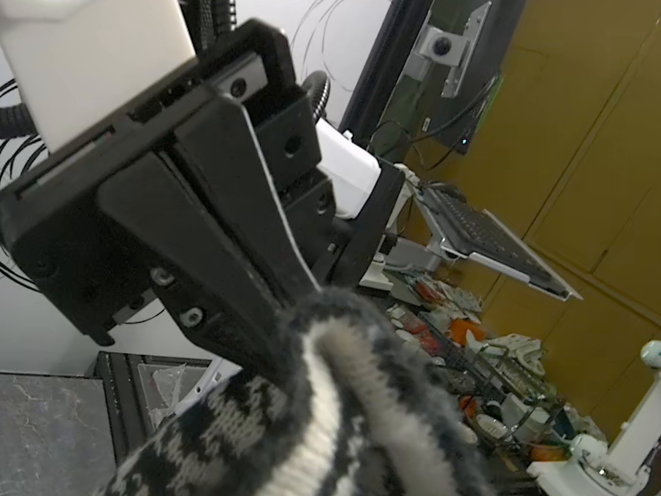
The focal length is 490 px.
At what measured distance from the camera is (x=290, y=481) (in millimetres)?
83

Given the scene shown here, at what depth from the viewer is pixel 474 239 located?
2.430ft

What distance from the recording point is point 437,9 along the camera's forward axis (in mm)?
788

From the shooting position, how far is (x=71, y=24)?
0.112 metres

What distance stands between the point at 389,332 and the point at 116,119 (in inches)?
3.48

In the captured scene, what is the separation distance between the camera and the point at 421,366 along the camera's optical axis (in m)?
0.106

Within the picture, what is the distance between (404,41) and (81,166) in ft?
2.237

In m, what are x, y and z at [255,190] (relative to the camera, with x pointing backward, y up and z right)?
(-0.127, 0.014, -0.021)

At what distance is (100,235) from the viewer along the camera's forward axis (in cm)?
13.5

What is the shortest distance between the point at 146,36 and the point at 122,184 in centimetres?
3.6

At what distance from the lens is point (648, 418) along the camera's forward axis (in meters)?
1.030

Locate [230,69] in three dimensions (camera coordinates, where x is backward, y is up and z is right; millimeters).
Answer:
(-150, 50, -32)

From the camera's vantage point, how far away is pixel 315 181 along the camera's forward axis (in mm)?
177

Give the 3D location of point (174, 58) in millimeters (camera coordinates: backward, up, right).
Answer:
(-132, 49, -44)

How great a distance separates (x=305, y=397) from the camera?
9.0cm

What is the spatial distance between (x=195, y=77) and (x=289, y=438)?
10.2cm

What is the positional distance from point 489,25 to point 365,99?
171mm
